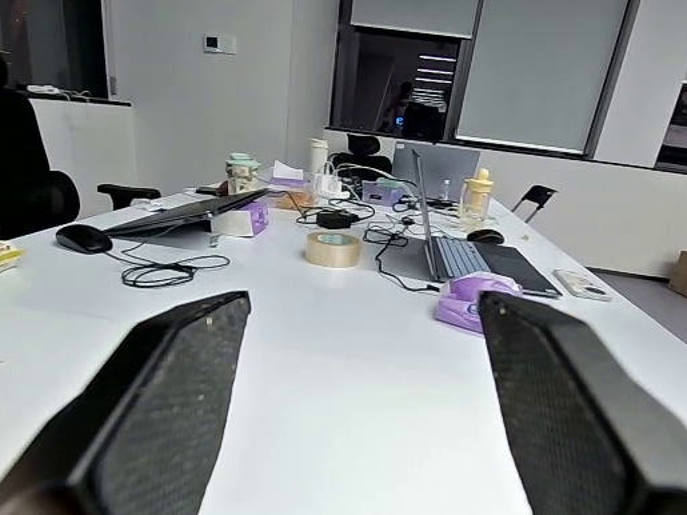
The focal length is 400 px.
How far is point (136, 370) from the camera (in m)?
0.063
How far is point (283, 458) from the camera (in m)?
0.329
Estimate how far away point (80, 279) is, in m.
0.597
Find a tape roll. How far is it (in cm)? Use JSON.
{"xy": [327, 248], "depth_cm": 76.6}
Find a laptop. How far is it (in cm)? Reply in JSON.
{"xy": [452, 256], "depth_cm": 88.4}
